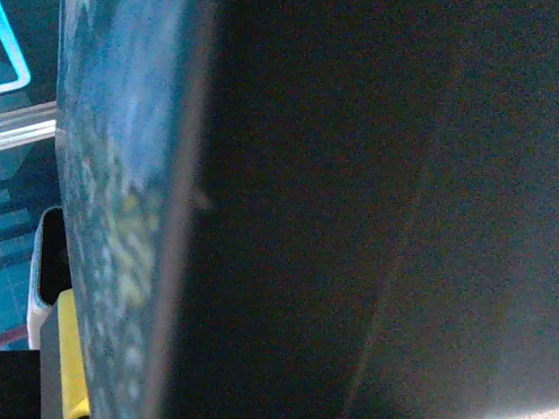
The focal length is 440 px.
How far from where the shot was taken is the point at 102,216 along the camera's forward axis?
0.059 meters

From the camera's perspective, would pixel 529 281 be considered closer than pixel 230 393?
No

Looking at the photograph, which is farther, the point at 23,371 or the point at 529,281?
the point at 23,371

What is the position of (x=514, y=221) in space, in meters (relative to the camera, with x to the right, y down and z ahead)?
(0.030, 0.002, 0.059)

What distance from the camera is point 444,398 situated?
63 mm

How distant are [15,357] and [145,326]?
12.7 centimetres

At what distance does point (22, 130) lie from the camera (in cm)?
70.8

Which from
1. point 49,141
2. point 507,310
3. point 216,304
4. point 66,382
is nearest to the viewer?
point 216,304

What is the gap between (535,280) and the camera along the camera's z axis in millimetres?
65

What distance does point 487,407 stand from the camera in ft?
0.222

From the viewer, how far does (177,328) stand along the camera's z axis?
0.039m

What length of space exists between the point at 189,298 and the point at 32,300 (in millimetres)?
161

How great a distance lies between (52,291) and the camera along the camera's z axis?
0.161m

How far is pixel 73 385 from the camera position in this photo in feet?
0.292

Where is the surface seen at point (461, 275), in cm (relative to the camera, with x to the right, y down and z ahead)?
(2.3, 0.8, 5.8)

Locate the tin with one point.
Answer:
[338,184]
